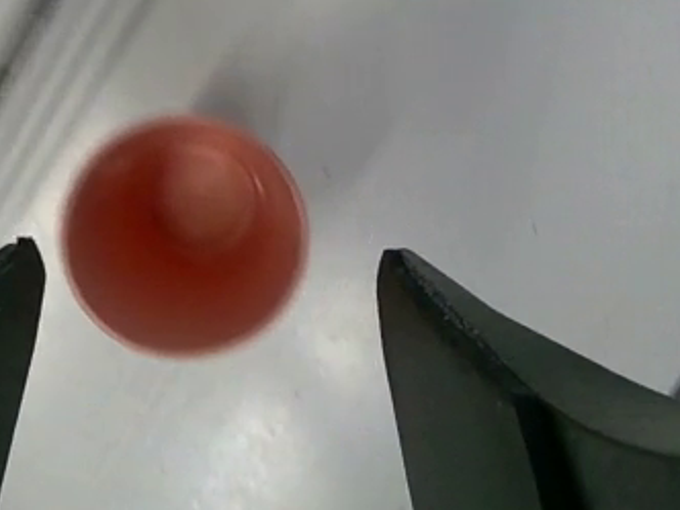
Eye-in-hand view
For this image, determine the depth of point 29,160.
Its depth is about 38.8 cm.
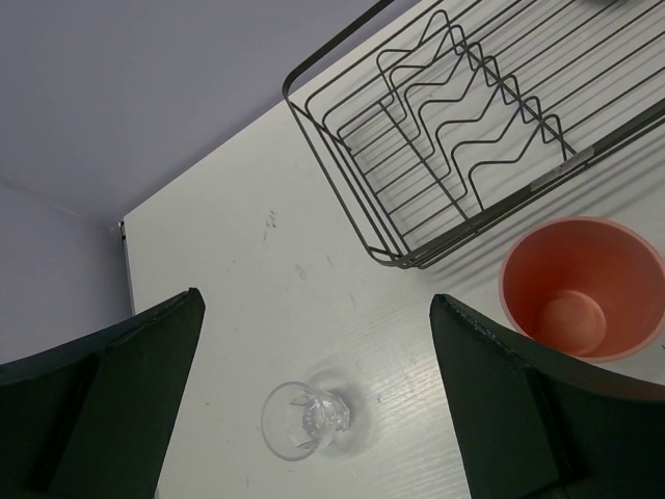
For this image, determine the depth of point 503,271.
Its depth is about 25.7 cm.
